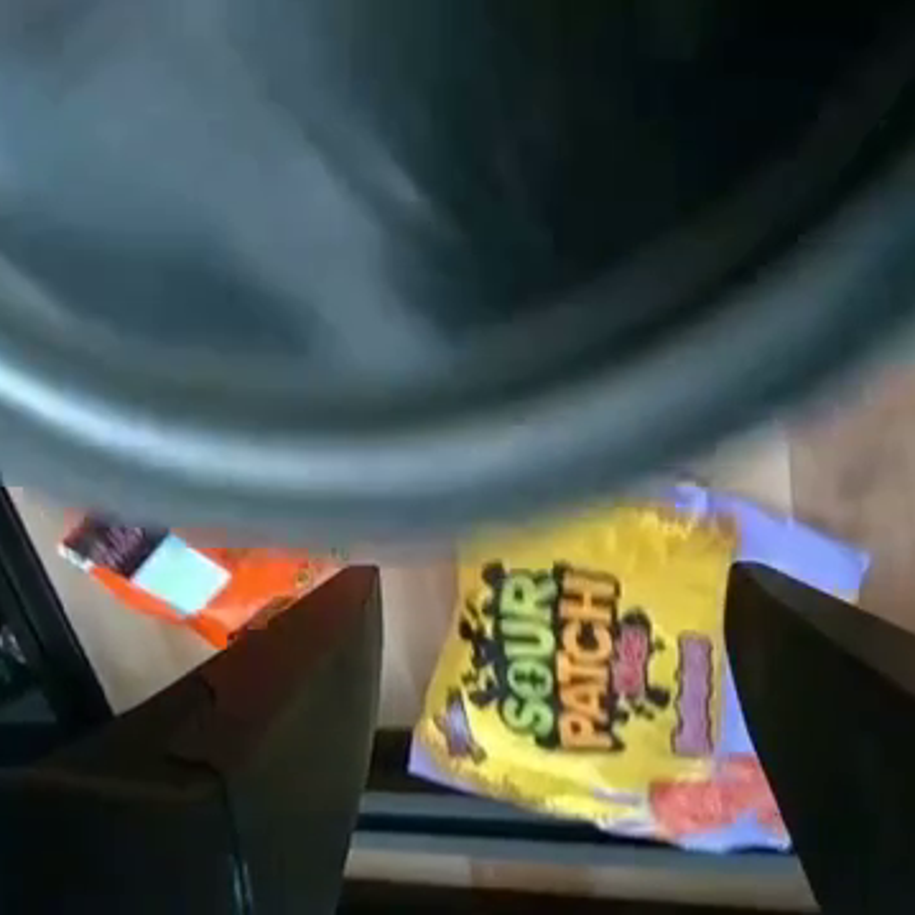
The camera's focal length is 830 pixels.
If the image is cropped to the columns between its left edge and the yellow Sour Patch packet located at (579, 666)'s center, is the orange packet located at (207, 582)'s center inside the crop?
yes
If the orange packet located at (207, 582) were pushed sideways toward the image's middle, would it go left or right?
right
